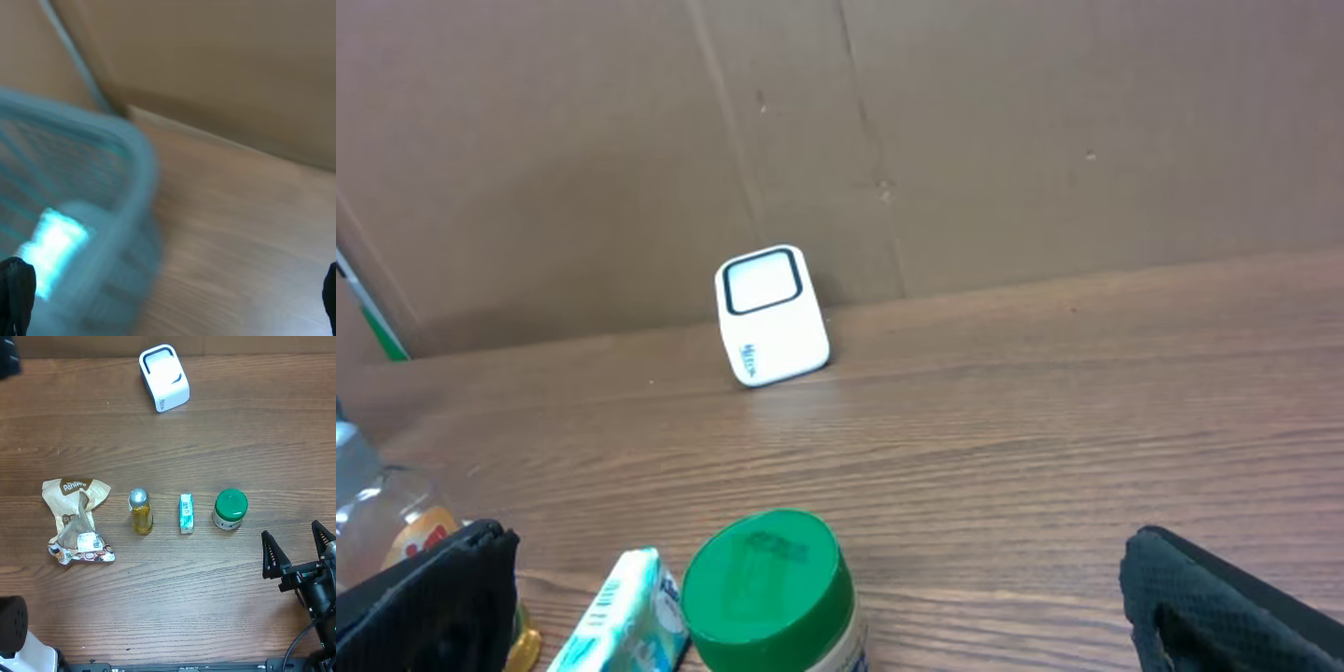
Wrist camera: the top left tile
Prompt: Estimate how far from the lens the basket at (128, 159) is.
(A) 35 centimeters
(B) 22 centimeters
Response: A

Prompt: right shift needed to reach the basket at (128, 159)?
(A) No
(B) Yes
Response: A

